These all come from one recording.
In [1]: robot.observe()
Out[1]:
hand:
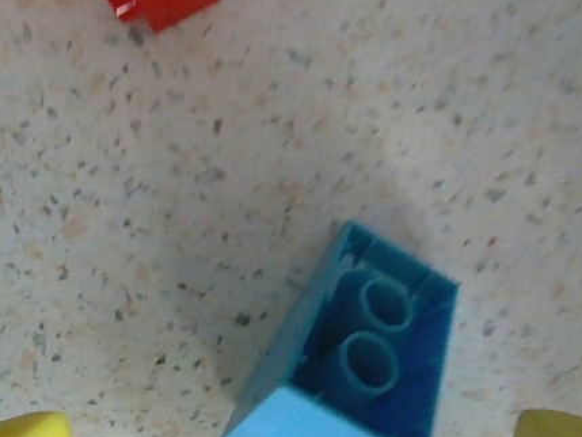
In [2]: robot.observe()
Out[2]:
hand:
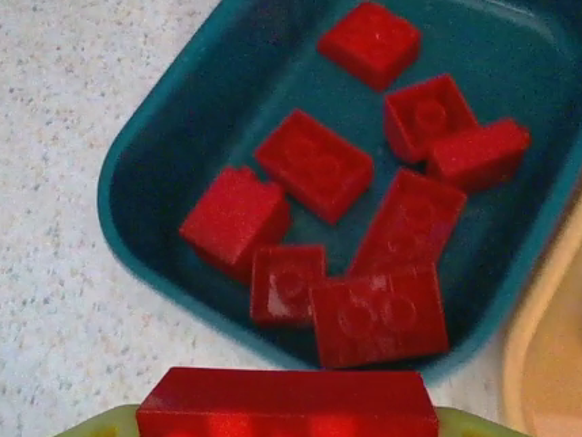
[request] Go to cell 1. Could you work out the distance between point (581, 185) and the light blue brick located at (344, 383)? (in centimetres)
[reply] 8.3 cm
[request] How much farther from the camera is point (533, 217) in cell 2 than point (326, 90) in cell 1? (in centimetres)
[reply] 5.7 cm
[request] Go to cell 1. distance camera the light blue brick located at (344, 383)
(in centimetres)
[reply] 10.2 cm
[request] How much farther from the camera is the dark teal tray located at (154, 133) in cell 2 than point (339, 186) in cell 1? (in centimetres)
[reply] 9.7 cm
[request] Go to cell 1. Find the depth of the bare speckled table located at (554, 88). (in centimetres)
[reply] 13.6 cm
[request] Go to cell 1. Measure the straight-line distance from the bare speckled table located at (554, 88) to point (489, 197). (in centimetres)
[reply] 3.2 cm
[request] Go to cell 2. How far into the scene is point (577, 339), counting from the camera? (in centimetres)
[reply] 22.0 cm
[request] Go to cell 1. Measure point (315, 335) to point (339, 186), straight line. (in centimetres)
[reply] 4.0 cm
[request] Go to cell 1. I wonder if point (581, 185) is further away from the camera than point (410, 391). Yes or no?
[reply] yes
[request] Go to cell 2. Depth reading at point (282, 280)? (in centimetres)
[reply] 22.8 cm
